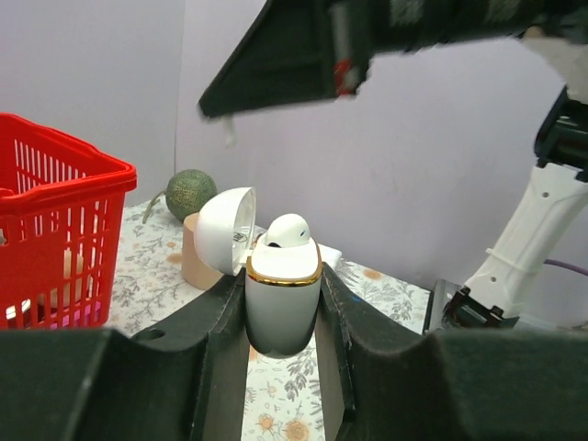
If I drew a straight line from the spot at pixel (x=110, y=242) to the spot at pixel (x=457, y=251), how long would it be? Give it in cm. I'd say 66.7 cm.
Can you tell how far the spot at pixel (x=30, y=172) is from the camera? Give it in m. The spot at pixel (x=30, y=172) sits about 0.545 m away.
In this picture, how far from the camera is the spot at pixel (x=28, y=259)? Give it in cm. 36.5 cm.
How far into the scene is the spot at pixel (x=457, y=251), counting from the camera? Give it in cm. The spot at pixel (x=457, y=251) sits about 76.8 cm away.
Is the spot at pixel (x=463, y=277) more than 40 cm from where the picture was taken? Yes.
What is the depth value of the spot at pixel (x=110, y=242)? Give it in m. That's 0.451 m.
